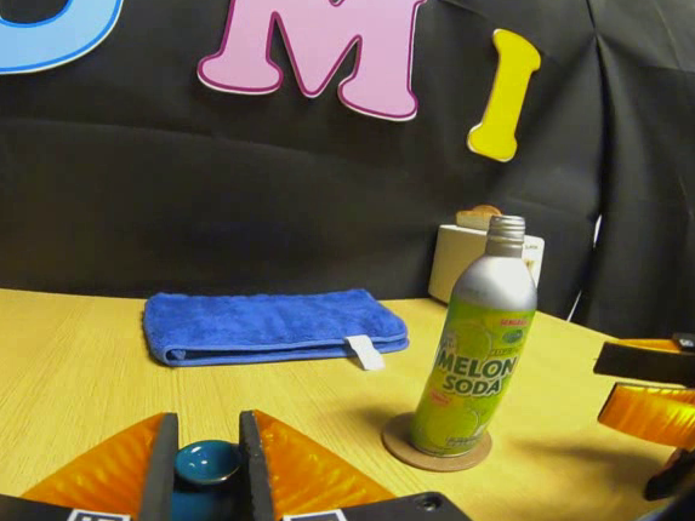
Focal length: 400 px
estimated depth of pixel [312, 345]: 16.3 inches
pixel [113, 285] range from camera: 18.7 inches
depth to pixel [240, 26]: 16.7 inches
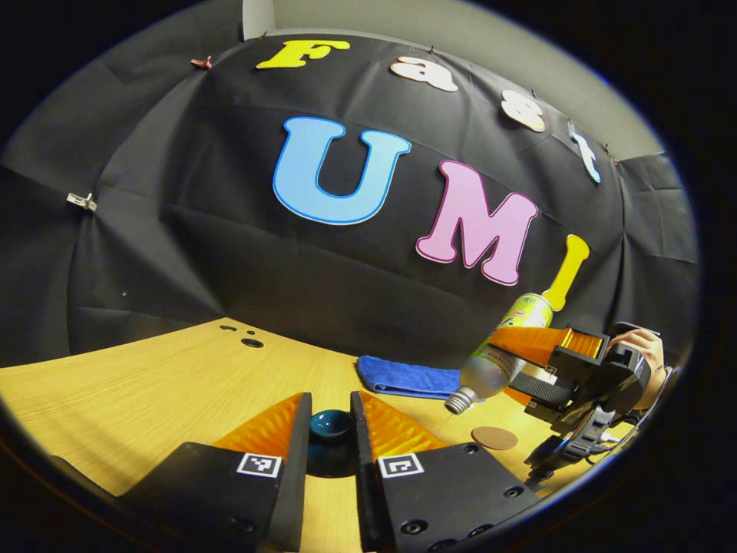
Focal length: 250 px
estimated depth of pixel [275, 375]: 15.0 inches
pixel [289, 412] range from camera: 4.1 inches
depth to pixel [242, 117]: 19.4 inches
